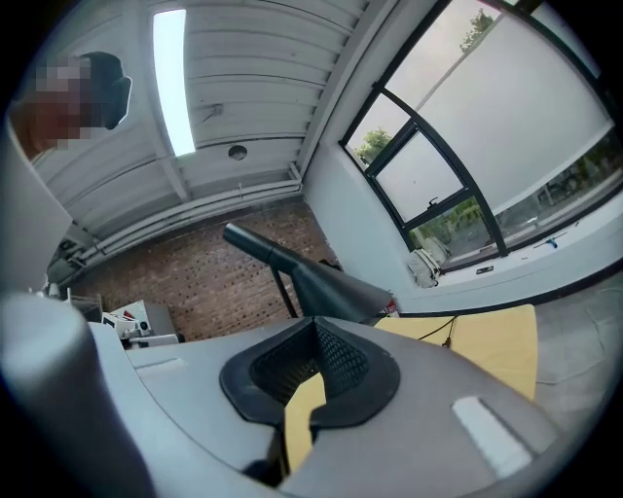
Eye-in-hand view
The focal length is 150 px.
<question>Let me know the depth of pixel <356, 210>. Roughly is fine.</question>
<answer>6 feet</answer>
<question>Which is the closer of the two, pixel <211, 149> or pixel <348, 267>?</question>
<answer>Pixel <211, 149></answer>
<question>If you stretched a string from pixel <418, 131> straight to pixel <233, 172>, how long would it be? Roughly is fine.</question>
<answer>8 feet</answer>
<question>Of the two, pixel <233, 172> and pixel <418, 131>, which is closest to the camera?</question>
<answer>Pixel <418, 131></answer>
<question>Depth to pixel <220, 225>, please. Roughly is fine.</question>
<answer>7 feet</answer>
<question>How far from the camera would you say pixel <408, 240> is? Roughly is fine.</question>
<answer>5 feet</answer>
<question>How far from pixel <211, 149> is pixel <220, 225>? Roughly is fine.</question>
<answer>4 feet</answer>
